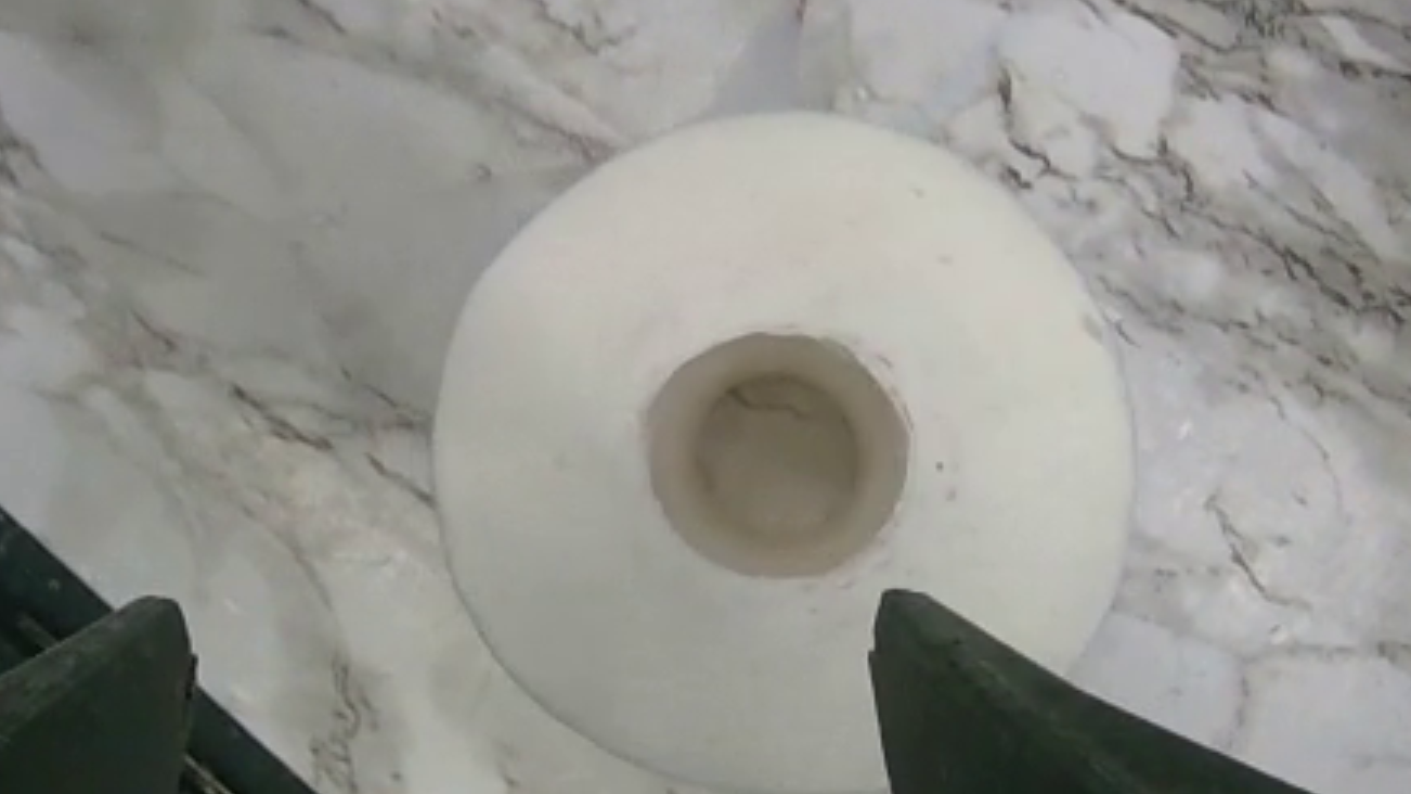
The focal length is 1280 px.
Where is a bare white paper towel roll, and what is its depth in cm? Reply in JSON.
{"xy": [781, 375], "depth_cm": 20.0}
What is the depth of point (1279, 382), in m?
0.29
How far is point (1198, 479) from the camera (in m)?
0.30
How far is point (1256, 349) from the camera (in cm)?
29.4
